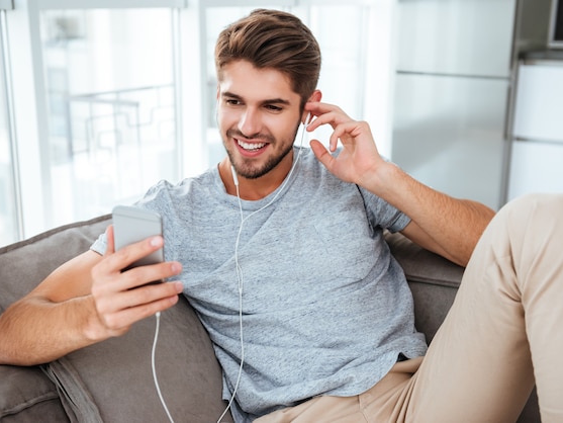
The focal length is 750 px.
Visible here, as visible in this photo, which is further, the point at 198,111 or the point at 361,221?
the point at 198,111

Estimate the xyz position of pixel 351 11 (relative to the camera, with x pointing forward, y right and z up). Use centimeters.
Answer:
(414, 38, 109)

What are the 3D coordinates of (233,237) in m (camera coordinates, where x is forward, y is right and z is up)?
(1.61, -0.10, -0.06)

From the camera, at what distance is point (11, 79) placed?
225 cm

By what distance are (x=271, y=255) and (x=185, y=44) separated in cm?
162

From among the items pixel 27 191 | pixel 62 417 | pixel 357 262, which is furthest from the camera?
pixel 27 191

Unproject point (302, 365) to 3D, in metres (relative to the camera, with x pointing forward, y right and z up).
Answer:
(1.53, 0.04, -0.31)

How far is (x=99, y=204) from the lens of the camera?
286cm

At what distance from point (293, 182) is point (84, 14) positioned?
1.27m

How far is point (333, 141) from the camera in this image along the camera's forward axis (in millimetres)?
1680

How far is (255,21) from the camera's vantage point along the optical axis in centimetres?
167

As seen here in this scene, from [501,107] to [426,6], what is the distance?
2.15 feet

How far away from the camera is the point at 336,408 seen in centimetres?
148

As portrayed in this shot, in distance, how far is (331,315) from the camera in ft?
5.13

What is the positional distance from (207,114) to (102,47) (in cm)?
61

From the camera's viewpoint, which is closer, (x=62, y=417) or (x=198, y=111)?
(x=62, y=417)

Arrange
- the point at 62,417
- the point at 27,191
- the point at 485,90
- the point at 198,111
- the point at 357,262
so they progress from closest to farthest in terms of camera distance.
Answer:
the point at 62,417, the point at 357,262, the point at 27,191, the point at 198,111, the point at 485,90

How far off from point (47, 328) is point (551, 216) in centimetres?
88

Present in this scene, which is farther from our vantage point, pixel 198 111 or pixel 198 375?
pixel 198 111

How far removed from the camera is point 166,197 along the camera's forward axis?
1613mm

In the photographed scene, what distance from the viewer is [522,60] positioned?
377cm

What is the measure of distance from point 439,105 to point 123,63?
1.84 m

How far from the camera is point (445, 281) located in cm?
176
